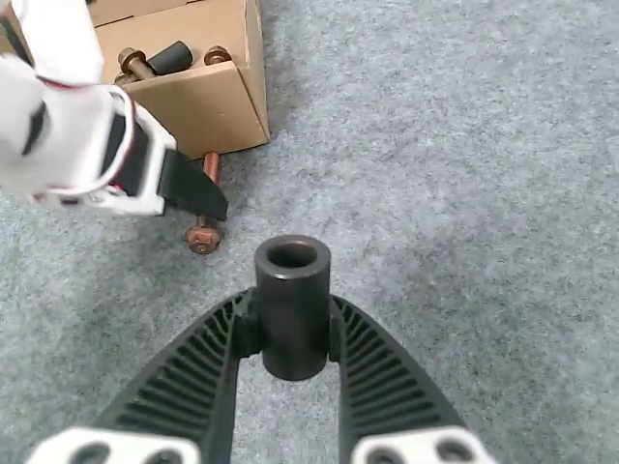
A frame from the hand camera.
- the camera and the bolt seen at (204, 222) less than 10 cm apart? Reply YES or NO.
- NO
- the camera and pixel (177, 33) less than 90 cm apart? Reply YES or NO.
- YES
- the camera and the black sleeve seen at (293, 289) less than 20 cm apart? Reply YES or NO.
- YES
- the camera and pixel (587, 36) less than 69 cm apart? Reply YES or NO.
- YES
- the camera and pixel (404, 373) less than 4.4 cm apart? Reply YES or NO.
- NO
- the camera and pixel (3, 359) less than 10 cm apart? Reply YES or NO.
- NO
